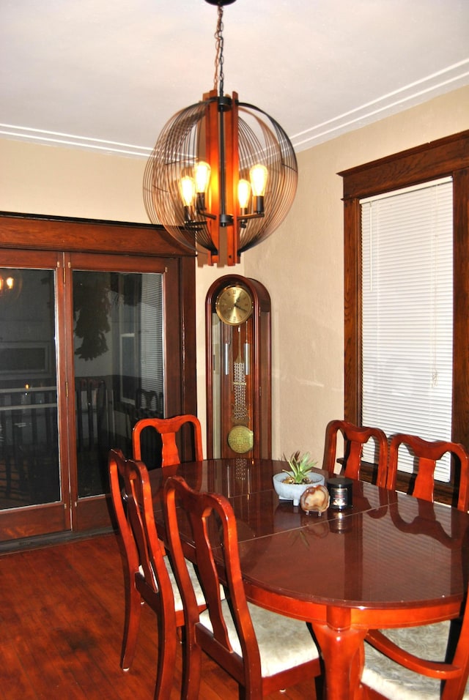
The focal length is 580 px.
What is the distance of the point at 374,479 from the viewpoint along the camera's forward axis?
357 centimetres

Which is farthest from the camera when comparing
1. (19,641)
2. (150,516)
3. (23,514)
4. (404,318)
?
(23,514)

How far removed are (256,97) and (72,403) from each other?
236 cm

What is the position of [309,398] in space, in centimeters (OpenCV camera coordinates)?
(53, 34, 404)

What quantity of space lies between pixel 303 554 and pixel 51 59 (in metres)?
2.46

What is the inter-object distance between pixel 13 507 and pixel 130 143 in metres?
2.62

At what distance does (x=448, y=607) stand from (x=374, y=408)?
2.04 metres

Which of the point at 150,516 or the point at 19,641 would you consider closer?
the point at 150,516

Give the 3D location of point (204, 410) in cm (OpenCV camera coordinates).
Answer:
(-24, 49, 462)

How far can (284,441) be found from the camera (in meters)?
4.29

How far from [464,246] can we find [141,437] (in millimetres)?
2719

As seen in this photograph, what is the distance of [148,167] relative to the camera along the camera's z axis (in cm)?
421

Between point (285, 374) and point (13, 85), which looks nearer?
point (13, 85)

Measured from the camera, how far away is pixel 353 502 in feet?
7.77

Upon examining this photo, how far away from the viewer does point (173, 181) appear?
97.7 inches

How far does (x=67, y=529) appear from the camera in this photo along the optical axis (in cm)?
409

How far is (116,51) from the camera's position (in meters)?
2.63

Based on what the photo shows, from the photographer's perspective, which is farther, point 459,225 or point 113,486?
point 459,225

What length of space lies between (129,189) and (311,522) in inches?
117

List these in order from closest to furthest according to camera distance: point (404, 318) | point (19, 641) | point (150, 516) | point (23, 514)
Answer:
1. point (150, 516)
2. point (19, 641)
3. point (404, 318)
4. point (23, 514)

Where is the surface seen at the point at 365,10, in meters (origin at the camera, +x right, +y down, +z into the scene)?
(0.53, -1.37, 2.32)

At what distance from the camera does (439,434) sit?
3.14 m

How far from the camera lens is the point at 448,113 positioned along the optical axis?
3045 millimetres
